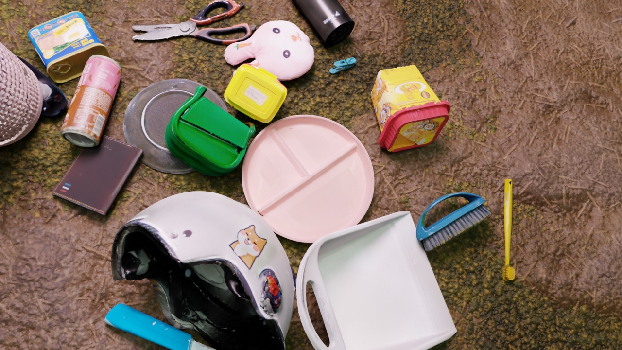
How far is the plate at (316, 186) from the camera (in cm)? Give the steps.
Opposite edges: (241, 179), (374, 179)
True size ~ 23.1 cm
Size in the image = 374 - 241 = 133 px
Focal length ~ 450 px
Distance = focal length * true size / size in the image = 450 * 23.1 / 133 = 78.2 cm
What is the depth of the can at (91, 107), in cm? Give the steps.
Opposite edges: (106, 56), (77, 145)
True size ~ 15.3 cm
Size in the image = sqrt((106 - 77)**2 + (145 - 56)**2) = 94 px
Distance = focal length * true size / size in the image = 450 * 15.3 / 94 = 73.2 cm
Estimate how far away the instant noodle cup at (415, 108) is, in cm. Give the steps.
Opposite edges: (410, 65), (410, 148)
True size ~ 15.0 cm
Size in the image = 148 - 65 = 83 px
Distance = focal length * true size / size in the image = 450 * 15.0 / 83 = 81.3 cm
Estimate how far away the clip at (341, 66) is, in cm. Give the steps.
Opposite edges: (329, 70), (356, 59)
True size ~ 5.6 cm
Size in the image = sqrt((356 - 329)**2 + (70 - 59)**2) = 29 px
Distance = focal length * true size / size in the image = 450 * 5.6 / 29 = 86.9 cm
